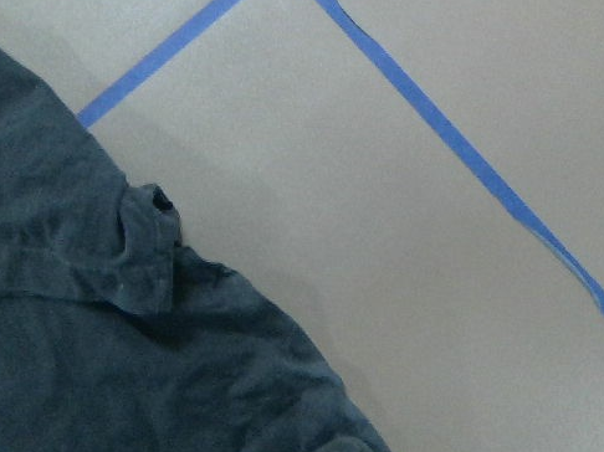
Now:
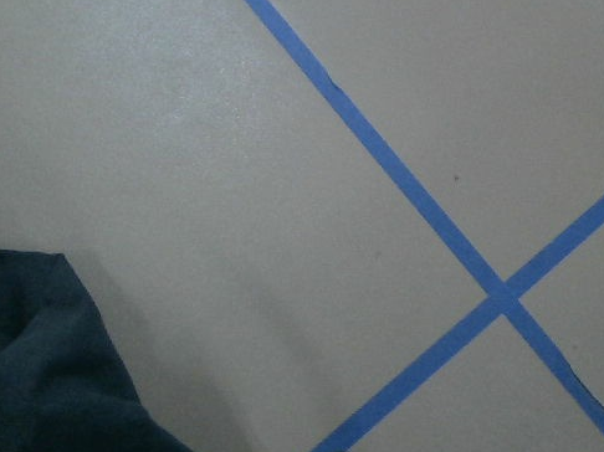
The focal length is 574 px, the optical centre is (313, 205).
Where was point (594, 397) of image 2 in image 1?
[357, 25]
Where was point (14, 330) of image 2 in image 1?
out of view
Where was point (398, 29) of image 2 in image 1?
out of view
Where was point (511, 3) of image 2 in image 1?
out of view
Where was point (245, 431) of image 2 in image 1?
[71, 61]
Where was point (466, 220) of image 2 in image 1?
out of view
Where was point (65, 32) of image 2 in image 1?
out of view
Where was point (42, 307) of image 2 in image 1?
out of view
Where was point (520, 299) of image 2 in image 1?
out of view
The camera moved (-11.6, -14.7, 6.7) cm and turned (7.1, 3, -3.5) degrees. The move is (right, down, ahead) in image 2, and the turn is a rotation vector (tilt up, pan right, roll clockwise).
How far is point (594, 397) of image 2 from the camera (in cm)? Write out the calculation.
Same point in image 1: (357, 25)
Lens distortion: small
With the camera's turn undone = (357, 25) rotated by (-7.1, -3, 3.5) degrees = (334, 103)
Parallax in y = 103 - 397 = -294 px
Pixels from centre = 103 - 205 = -102 px
Depth = (focal length × move down - pixels from centre × move ahead) / parallax = (574 × (-14.7) - (-102) × 6.7) / (-294) = (-8437.8 - (-683.4)) / (-294) = -7754.4 / (-294) = 26.4 cm
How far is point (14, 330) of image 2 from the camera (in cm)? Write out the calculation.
Same point in image 1: out of view, so can't triangulate
Estimated depth ≈ 24.3 cm
